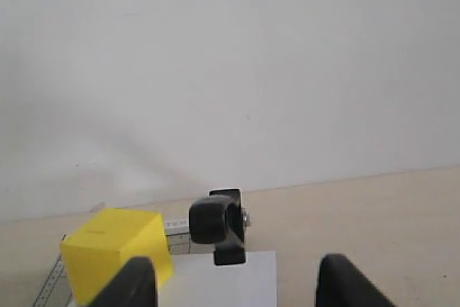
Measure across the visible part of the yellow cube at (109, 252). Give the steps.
Physical span: about 8.4 cm
Edges: (65, 264), (166, 239)
Apparent span = sqrt((166 - 65)^2 + (264 - 239)^2) = 104 px
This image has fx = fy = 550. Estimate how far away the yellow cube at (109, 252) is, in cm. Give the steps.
Distance from the camera = focal length * physical span / apparent span = 550 * 8.4 / 104 = 44.4 cm
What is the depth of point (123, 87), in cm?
65.5
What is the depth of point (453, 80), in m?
0.65
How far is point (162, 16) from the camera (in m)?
0.62
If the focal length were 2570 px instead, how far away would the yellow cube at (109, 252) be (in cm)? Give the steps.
Distance from the camera = focal length * physical span / apparent span = 2570 * 8.4 / 104 = 207.6 cm
